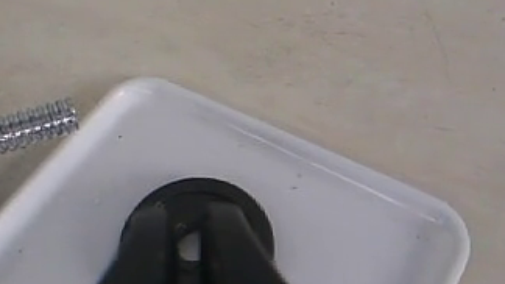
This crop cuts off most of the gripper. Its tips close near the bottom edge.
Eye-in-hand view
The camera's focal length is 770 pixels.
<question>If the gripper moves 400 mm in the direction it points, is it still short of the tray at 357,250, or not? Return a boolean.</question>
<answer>false</answer>
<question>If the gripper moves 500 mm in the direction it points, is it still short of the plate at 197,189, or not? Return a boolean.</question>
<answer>false</answer>
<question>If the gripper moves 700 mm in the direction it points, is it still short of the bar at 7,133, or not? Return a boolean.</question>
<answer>false</answer>
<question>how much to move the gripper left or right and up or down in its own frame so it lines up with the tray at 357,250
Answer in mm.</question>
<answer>To line the gripper up with the tray at 357,250 in its own frame, it should move 101 mm to the right and 196 mm down.</answer>
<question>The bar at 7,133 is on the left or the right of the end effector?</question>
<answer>Looks like left.</answer>
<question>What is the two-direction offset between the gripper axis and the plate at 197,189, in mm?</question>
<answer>The gripper should go 6 mm to the right and 177 mm down.</answer>
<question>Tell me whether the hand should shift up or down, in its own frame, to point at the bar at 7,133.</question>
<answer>In the gripper's frame, the vertical direction toward the bar at 7,133 is down.</answer>
